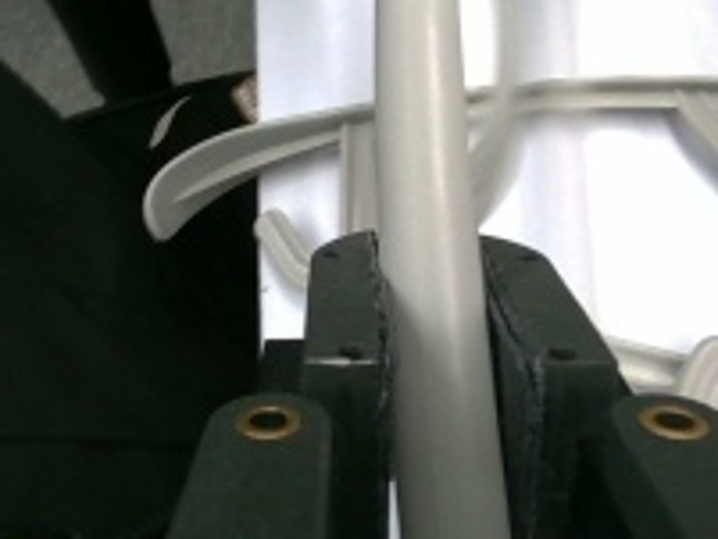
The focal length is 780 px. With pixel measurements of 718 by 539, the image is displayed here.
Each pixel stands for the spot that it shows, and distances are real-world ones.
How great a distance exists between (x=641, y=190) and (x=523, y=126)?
1.67 inches

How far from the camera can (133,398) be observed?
0.266 m

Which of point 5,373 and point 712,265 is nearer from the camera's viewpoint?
point 712,265

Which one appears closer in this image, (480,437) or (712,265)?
(480,437)

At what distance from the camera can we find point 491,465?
8.7cm

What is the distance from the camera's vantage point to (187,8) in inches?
52.18

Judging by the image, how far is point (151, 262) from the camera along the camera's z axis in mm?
301

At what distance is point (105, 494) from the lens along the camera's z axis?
0.247 metres

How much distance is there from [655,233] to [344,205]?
9.3cm

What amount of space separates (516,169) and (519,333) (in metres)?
0.164

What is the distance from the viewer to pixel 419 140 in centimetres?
10.3

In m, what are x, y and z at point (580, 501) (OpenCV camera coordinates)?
(0.022, 0.023, 0.079)

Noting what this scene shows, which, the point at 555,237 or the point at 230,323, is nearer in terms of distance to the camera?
the point at 555,237

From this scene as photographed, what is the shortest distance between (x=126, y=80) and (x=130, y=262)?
12.05 inches

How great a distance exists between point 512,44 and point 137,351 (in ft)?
0.553

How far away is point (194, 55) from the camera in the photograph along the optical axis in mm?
1277

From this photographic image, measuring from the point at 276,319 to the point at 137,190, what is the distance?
0.124 meters

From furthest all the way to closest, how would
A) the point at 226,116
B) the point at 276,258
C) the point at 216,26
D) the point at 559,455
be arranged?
1. the point at 216,26
2. the point at 226,116
3. the point at 276,258
4. the point at 559,455

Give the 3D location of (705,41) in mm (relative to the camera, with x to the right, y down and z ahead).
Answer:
(111, -74, 248)

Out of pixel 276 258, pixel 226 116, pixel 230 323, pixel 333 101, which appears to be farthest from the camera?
pixel 226 116

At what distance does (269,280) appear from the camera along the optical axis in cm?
24.3

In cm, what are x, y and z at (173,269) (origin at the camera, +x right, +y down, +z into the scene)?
(-7.3, 0.0, 30.5)

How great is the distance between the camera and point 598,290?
0.723ft
